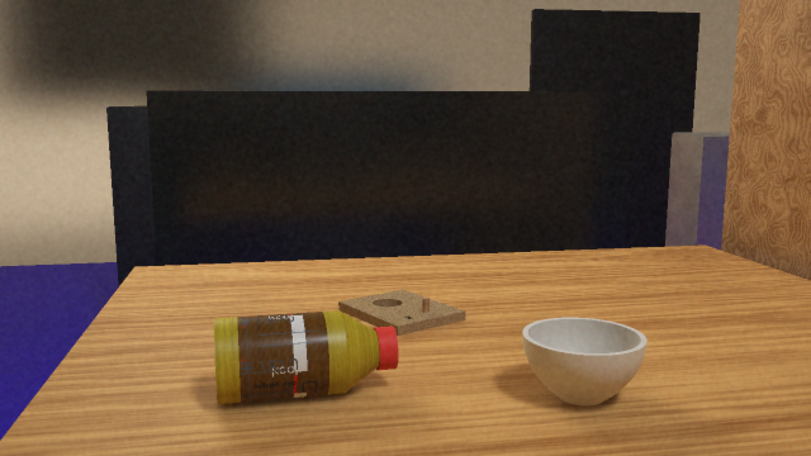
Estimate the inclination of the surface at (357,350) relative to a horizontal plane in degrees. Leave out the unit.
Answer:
74
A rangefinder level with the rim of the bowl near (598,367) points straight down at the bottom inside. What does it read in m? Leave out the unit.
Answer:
0.042
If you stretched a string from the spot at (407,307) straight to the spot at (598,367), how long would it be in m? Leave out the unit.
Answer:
0.262
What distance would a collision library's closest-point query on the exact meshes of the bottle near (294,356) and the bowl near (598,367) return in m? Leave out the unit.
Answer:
0.085
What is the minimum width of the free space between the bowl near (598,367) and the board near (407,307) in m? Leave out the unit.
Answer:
0.145
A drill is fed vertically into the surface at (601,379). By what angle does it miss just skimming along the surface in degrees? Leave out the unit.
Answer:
23
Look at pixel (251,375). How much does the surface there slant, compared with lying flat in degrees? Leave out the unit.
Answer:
87
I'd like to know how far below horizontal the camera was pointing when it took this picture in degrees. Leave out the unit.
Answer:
10
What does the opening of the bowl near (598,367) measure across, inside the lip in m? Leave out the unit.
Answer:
0.075
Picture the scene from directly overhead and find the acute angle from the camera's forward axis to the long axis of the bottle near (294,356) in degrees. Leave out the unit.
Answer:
77
